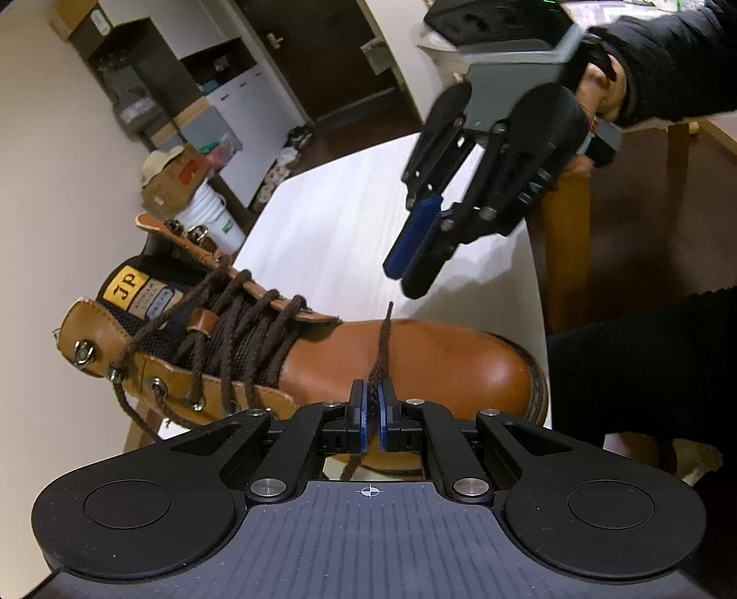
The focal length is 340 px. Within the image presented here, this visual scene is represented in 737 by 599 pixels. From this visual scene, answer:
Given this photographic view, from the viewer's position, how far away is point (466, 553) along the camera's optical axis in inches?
1.59

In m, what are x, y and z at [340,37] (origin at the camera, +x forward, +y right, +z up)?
(2.350, -0.240, 2.289)

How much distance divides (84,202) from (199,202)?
697 mm

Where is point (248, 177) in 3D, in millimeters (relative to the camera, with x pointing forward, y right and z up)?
(2177, -822, 854)

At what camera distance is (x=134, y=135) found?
1.615 m

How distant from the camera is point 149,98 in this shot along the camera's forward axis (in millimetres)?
1582

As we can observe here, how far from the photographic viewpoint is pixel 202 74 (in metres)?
2.089

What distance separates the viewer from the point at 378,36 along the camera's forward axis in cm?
224.5

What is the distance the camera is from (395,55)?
1.468 m

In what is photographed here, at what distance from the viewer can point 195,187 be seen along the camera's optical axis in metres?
1.747

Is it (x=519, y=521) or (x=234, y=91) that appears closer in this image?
(x=519, y=521)

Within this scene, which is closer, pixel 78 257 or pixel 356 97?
pixel 78 257

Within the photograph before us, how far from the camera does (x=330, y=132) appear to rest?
269.2 cm

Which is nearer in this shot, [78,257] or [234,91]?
[78,257]

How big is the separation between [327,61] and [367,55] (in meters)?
0.516

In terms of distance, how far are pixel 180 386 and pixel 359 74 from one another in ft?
10.663

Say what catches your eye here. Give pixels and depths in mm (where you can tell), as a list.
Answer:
- brown leather boot (414, 360)
- white table (331, 230): 331 mm
- dark brown lace (382, 343)

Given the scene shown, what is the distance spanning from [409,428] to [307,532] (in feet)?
0.156
